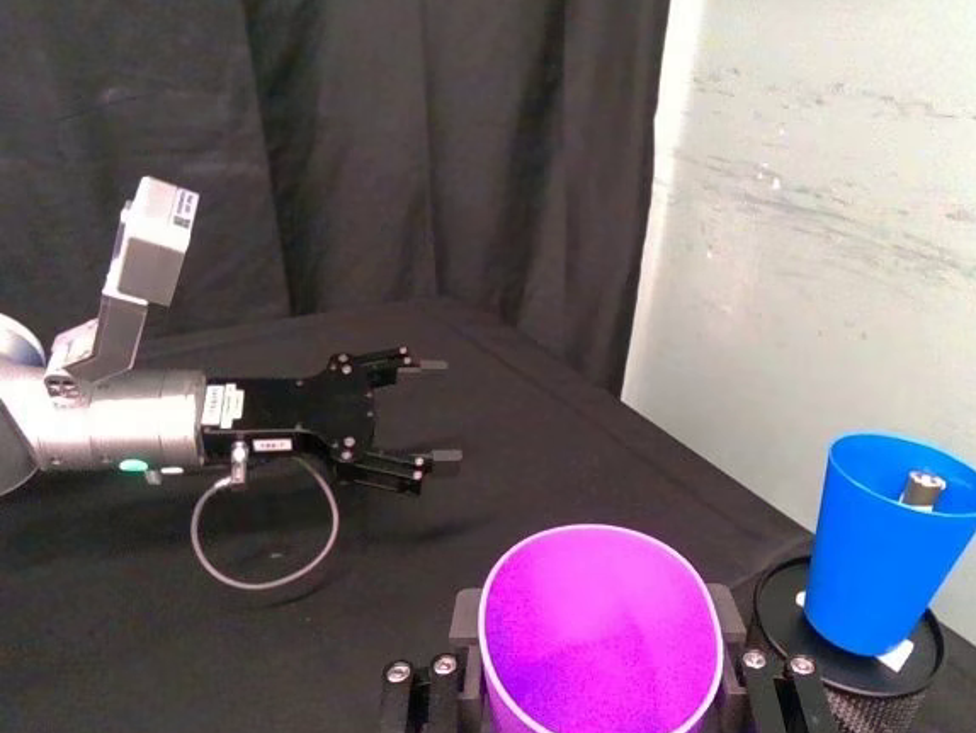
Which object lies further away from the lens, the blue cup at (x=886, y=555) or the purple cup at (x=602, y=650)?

The blue cup

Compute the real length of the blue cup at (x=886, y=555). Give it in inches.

Around 4 inches

